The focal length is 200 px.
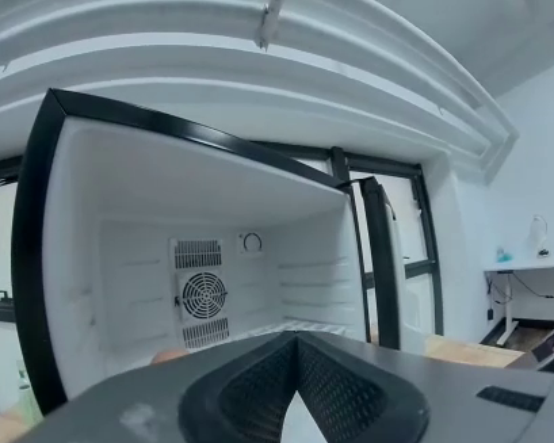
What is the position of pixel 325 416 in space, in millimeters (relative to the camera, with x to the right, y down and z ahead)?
(21, 91, 70)

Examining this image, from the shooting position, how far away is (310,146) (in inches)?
50.15

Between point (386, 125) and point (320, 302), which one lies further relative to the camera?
point (386, 125)

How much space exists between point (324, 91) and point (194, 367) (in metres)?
1.257

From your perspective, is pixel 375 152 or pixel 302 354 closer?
pixel 302 354

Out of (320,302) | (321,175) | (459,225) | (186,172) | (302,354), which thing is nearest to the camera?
(302,354)

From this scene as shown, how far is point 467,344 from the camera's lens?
0.437 metres

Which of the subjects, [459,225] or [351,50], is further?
[459,225]

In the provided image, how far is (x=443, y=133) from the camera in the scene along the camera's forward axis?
132.5 cm

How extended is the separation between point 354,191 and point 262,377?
342mm

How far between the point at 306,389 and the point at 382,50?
123.5cm

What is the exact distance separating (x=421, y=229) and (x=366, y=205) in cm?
159.2

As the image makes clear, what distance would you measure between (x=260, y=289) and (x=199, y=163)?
325mm

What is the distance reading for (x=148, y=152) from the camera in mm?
149

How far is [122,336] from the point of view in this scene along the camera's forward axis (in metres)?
0.240

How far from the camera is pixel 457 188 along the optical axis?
52.19 inches

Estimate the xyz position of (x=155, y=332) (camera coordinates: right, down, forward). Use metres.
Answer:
(-0.195, 0.173, 0.274)

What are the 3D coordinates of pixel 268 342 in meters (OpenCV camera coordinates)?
(-0.005, 0.061, 0.093)

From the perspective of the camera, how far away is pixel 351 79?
961 millimetres

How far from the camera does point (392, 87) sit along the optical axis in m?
1.026

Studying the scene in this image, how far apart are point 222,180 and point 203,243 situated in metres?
0.185

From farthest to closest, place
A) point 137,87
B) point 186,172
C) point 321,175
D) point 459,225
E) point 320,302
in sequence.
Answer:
point 459,225 > point 137,87 > point 320,302 > point 321,175 > point 186,172

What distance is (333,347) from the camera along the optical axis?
83mm
